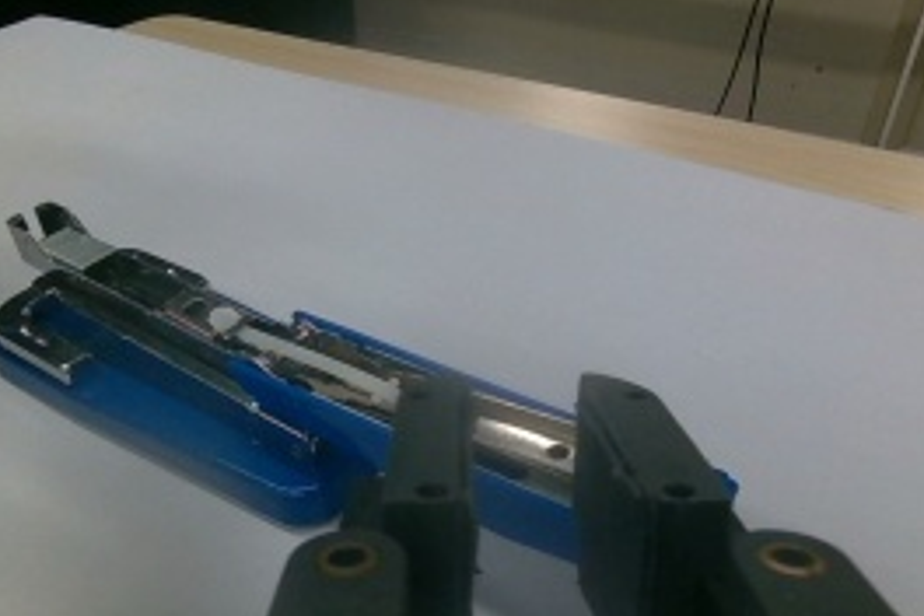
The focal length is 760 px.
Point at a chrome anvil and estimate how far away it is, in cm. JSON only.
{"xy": [246, 397], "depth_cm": 18.5}
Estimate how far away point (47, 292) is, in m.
0.221
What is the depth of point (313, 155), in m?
0.334
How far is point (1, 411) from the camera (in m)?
0.218
